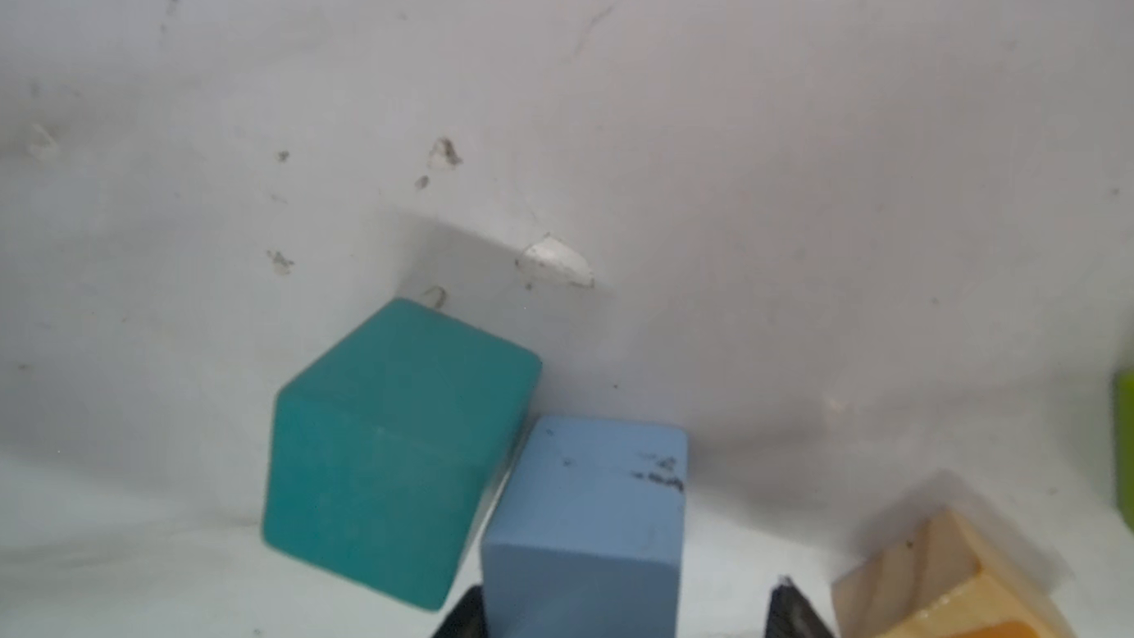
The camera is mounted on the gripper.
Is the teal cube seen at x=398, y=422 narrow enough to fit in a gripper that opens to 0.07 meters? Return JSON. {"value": true}
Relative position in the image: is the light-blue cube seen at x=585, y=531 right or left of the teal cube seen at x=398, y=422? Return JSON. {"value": "right"}
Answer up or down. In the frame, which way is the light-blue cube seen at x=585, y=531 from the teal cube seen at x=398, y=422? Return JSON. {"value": "down"}
